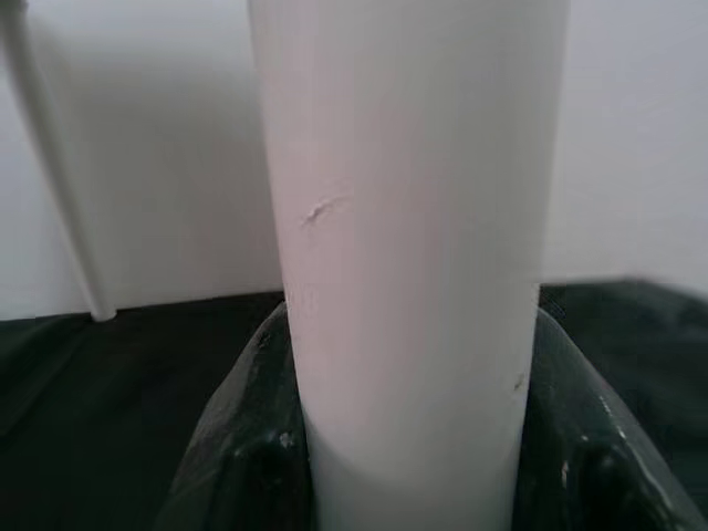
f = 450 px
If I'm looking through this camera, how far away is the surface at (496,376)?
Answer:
Around 57mm.
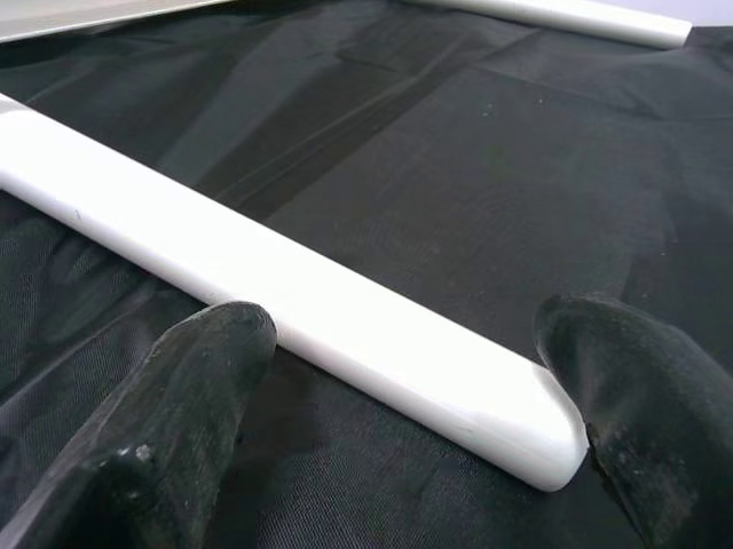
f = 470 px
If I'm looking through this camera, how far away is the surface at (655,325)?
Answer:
Around 73mm.
